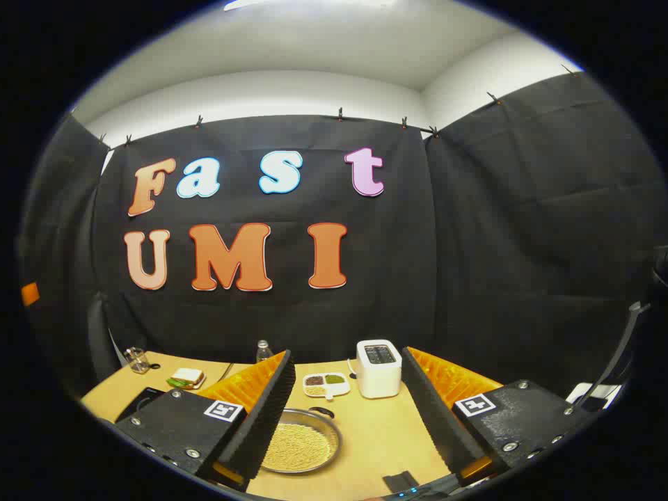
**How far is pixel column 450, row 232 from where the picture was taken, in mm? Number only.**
957

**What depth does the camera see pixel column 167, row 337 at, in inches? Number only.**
29.6

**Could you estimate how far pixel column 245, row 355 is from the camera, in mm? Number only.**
812

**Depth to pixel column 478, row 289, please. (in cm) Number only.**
76.8

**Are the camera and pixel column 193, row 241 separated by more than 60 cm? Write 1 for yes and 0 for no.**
1

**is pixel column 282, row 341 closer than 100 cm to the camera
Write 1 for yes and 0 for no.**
1

